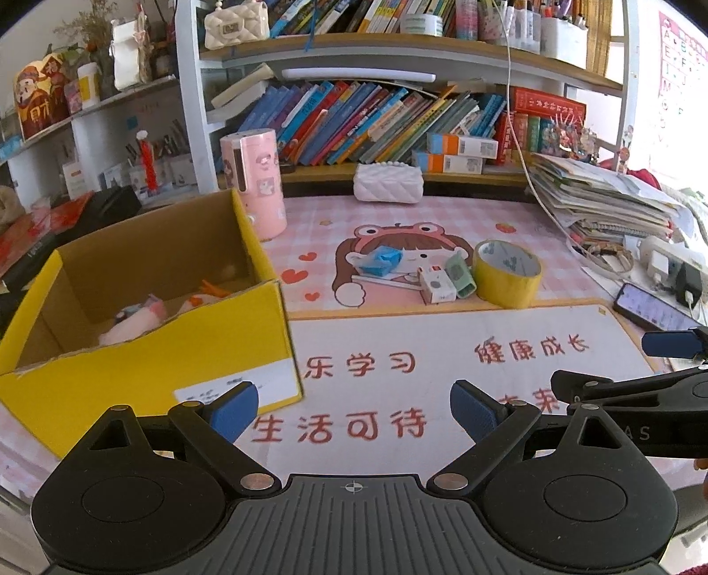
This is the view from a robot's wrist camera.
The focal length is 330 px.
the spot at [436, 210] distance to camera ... 56.2 cm
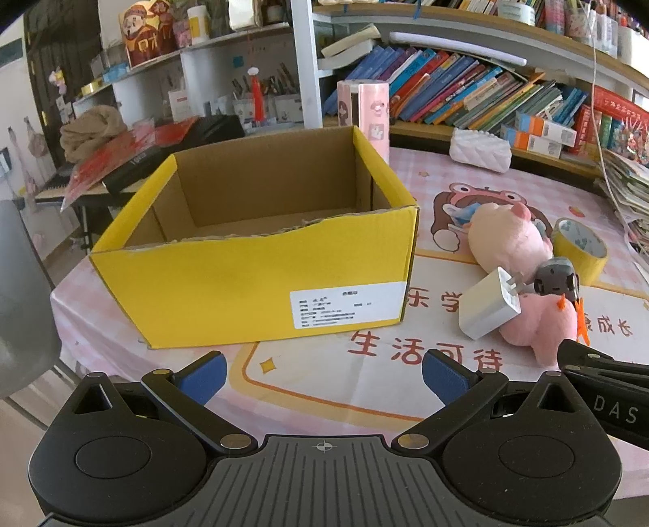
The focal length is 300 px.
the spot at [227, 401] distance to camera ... 21.6 cm
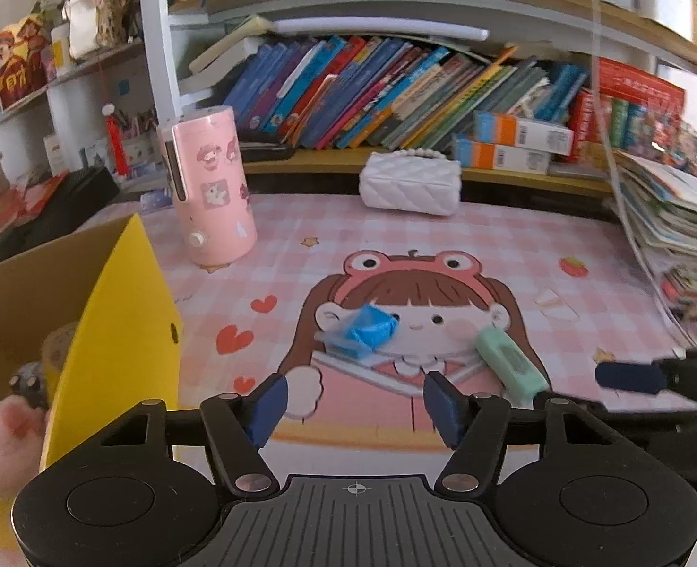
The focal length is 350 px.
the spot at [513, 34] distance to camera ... 43.5 cm
